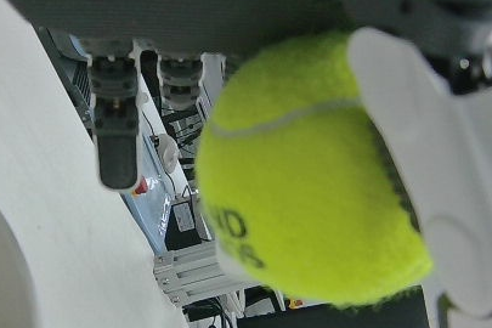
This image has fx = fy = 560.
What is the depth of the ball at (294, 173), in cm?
10.4
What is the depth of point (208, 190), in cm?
10.9
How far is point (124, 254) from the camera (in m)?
0.573
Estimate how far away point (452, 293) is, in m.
0.078
